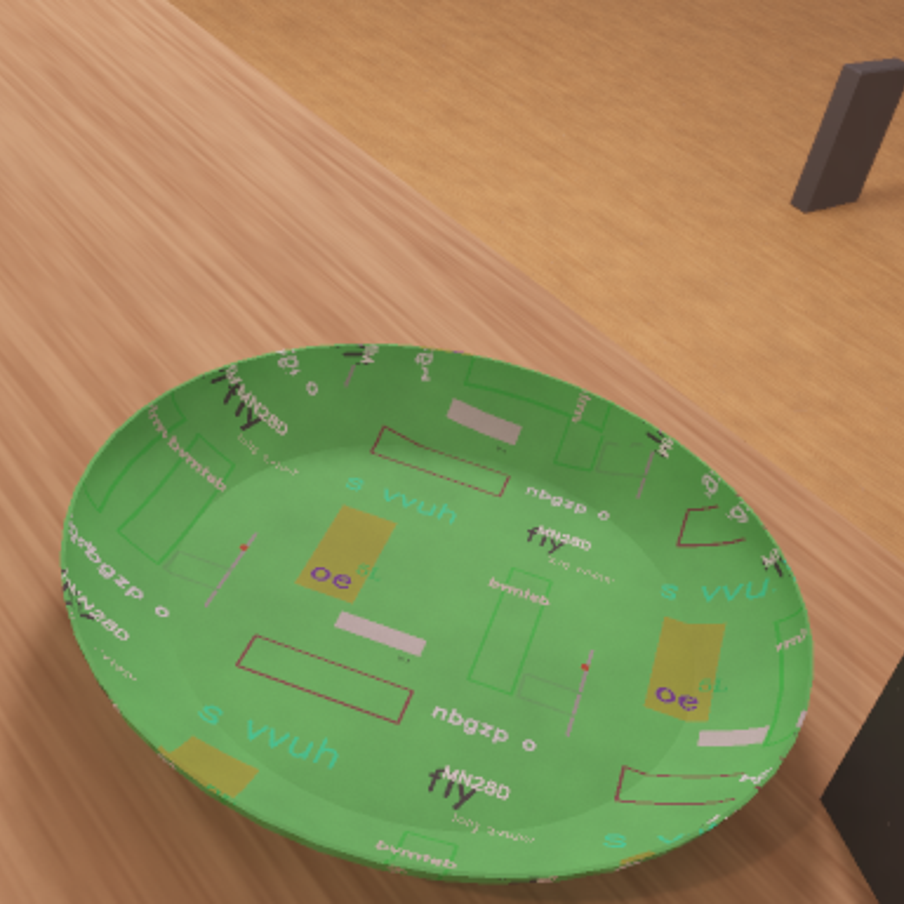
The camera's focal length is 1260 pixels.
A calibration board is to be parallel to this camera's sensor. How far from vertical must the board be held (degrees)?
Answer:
36 deg
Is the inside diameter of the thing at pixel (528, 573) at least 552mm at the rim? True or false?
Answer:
false
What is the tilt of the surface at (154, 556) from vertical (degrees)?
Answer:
63 deg
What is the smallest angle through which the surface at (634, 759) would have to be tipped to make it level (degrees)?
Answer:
0 deg
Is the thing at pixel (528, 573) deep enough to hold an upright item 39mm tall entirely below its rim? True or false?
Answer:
false
